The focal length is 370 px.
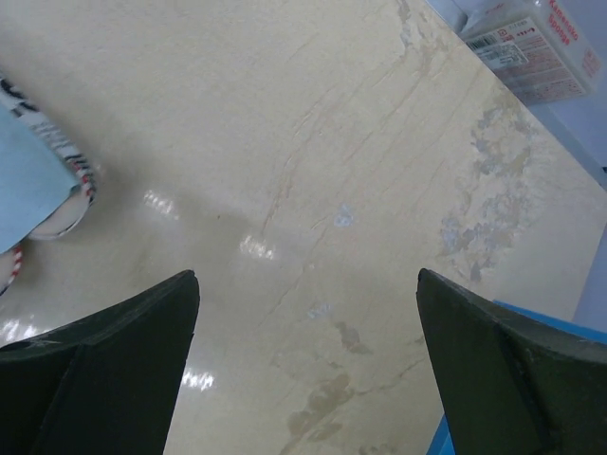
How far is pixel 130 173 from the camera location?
8.07 inches

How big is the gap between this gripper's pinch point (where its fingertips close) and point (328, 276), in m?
0.12

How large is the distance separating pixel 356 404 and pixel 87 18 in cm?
30.6

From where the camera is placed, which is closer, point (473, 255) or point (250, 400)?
point (250, 400)

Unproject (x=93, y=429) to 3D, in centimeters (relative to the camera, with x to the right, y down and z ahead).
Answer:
(-4.5, 4.1, 7.7)

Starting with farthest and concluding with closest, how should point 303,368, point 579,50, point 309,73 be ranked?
point 579,50 → point 303,368 → point 309,73

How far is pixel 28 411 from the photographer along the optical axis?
60mm

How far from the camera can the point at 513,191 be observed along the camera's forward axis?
0.36 metres

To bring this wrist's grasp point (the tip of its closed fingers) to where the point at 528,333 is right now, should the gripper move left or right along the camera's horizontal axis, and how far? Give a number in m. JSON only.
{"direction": "right", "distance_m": 0.050}

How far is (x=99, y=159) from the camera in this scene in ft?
0.65

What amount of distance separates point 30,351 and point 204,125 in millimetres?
174

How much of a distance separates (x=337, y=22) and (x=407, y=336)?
246mm

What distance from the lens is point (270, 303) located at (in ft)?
0.83

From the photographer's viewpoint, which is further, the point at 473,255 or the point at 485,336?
the point at 473,255

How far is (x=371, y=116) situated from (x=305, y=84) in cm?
5.6

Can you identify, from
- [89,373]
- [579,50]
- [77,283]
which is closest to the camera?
[89,373]

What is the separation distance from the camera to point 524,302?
0.38 meters

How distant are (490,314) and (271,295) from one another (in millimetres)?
173

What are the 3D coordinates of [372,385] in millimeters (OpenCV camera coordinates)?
(49, 123, 300)

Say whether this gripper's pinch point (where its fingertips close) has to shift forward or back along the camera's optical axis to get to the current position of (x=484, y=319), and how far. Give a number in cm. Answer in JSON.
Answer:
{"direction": "back", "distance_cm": 5.7}

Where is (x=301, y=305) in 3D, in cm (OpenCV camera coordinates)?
(-0.7, 5.1, 26.3)

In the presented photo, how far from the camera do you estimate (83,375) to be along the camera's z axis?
0.241ft

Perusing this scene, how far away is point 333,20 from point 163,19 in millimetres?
111

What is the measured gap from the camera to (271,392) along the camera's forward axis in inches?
10.19

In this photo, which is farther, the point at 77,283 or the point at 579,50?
the point at 579,50

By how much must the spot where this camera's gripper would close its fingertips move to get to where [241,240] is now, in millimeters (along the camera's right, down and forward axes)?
(-43, -13, 89)

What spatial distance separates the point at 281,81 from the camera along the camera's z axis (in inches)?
9.41
